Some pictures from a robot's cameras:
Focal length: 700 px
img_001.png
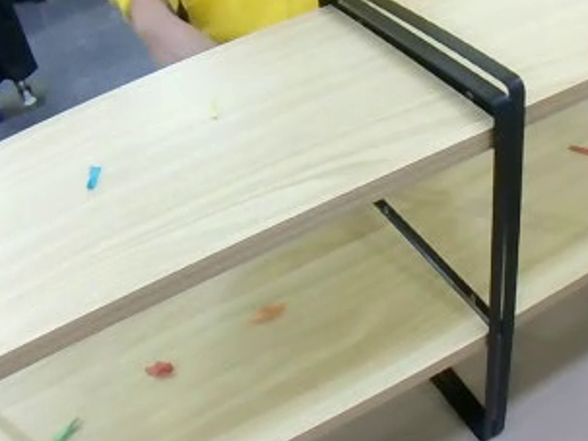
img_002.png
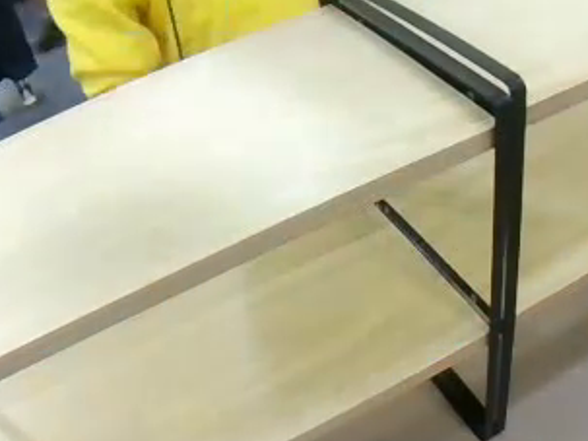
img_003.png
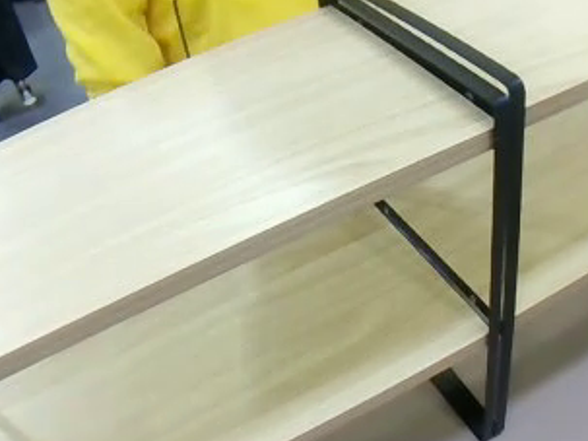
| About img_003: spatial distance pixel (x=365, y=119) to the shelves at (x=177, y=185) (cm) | 11 |
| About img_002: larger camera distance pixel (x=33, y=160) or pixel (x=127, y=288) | pixel (x=33, y=160) |
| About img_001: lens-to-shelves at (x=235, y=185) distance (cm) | 37 |
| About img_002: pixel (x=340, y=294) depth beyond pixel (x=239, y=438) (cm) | 8 |
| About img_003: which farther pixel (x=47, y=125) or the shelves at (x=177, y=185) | pixel (x=47, y=125) |
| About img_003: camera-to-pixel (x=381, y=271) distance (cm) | 55 |
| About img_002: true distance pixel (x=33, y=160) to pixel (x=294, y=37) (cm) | 19 |
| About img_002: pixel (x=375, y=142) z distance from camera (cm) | 38 |
